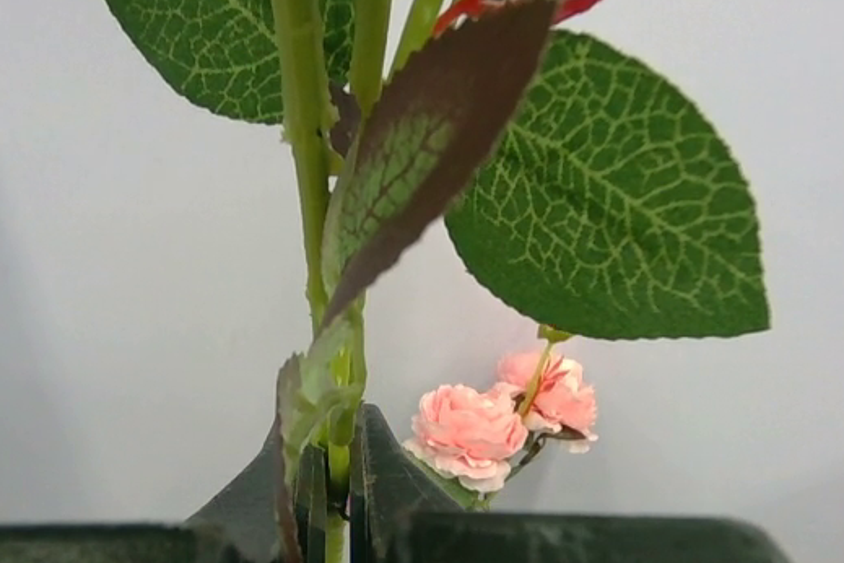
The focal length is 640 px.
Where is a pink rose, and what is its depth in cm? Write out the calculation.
Pixel: (469, 433)
Opposite edges: (419, 410), (512, 453)
Span in pixels = sqrt((512 - 419)**2 + (453 - 410)**2) = 102 px
Real span ~ 6.0 cm
Distance from the camera = focal length * real span / span in pixels = 640 * 6.0 / 102 = 37.6 cm
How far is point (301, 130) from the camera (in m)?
0.090
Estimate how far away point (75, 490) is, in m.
0.562
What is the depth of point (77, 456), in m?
0.548
